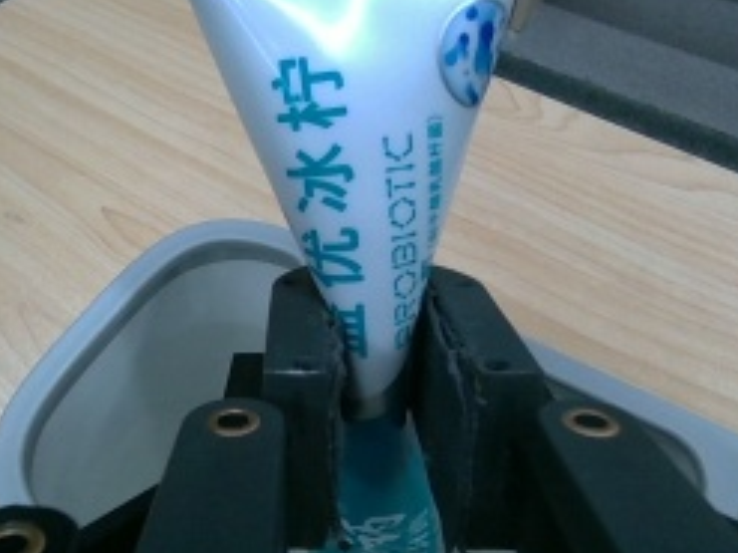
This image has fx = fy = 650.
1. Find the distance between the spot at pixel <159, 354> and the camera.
5.6 in
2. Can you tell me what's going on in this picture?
A black gripper is pinching a white and teal tube with Chinese lettering above a grey container on a wood-grain surface.
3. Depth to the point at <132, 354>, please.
5.4 in
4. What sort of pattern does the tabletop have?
Light wood grain
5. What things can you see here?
A toothpaste tube, black gripper jaws, a grey tray, a wooden surface
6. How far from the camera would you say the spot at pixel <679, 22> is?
55.3 in
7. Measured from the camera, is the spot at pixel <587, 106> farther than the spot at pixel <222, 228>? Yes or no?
yes
